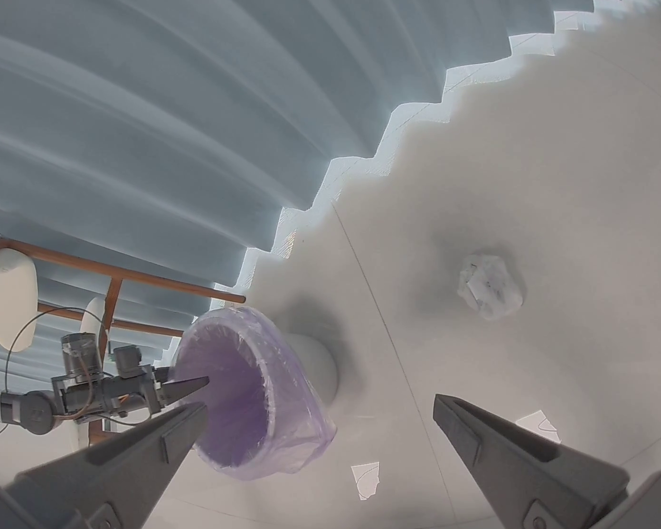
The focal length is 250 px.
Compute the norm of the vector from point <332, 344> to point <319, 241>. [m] I get 0.261 m.
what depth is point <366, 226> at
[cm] 55.0 cm from the camera.
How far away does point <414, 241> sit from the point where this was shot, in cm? Close to 46.5 cm.
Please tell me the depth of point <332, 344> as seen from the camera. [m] About 0.507 m from the camera.
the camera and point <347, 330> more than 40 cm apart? yes
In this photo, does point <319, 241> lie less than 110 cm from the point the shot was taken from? yes
